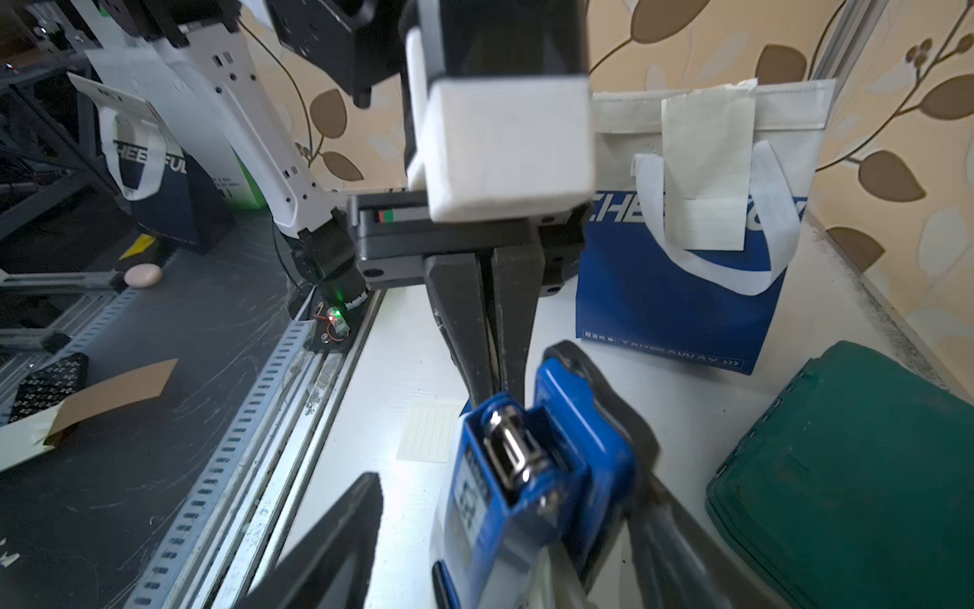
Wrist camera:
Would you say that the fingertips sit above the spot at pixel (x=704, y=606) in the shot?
Yes.
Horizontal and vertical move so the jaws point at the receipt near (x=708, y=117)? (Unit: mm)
Right: 181 mm / up: 86 mm.
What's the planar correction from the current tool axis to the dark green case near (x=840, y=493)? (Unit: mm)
Right: 275 mm / down: 165 mm.
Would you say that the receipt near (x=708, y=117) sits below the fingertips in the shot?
No.
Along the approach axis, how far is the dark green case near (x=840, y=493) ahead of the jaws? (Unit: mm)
118 mm.
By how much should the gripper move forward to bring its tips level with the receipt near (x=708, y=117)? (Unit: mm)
266 mm.
